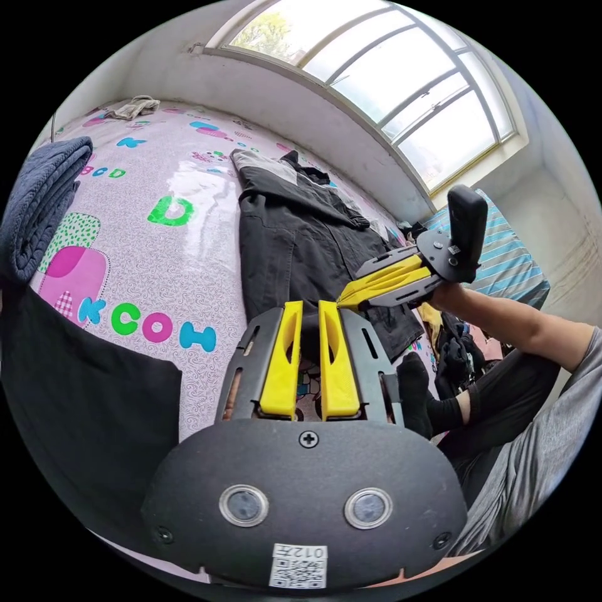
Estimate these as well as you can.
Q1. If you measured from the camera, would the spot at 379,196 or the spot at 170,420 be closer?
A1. the spot at 170,420

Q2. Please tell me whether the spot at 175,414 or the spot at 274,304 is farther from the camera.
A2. the spot at 274,304

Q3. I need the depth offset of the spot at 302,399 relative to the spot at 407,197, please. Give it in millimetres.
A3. around -1095 millimetres

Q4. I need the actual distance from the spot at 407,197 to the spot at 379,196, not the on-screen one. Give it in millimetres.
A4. around 298 millimetres

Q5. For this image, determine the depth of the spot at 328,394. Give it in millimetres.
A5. around 66 millimetres

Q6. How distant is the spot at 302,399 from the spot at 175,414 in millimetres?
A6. around 173 millimetres

